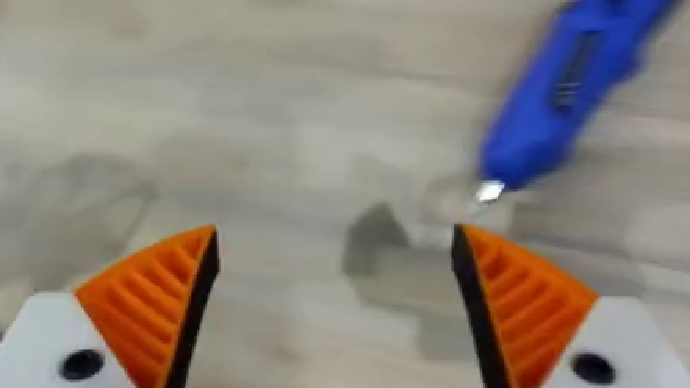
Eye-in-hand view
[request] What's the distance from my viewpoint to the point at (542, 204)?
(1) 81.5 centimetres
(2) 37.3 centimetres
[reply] (2) 37.3 centimetres
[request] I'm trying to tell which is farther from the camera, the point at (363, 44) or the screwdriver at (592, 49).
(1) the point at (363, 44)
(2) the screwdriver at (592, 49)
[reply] (1) the point at (363, 44)
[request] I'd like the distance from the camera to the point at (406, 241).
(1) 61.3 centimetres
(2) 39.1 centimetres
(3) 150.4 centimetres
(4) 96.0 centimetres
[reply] (2) 39.1 centimetres
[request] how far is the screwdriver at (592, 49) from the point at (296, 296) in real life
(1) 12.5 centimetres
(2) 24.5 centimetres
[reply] (2) 24.5 centimetres
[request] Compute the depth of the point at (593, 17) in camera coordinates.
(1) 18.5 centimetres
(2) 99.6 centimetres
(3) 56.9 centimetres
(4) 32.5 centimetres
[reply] (4) 32.5 centimetres
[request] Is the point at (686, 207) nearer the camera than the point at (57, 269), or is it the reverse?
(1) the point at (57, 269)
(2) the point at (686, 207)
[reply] (2) the point at (686, 207)
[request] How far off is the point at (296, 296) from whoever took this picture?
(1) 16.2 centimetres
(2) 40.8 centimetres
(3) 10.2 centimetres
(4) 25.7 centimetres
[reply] (2) 40.8 centimetres
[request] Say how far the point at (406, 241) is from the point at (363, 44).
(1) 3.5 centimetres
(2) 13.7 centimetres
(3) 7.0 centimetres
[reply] (2) 13.7 centimetres
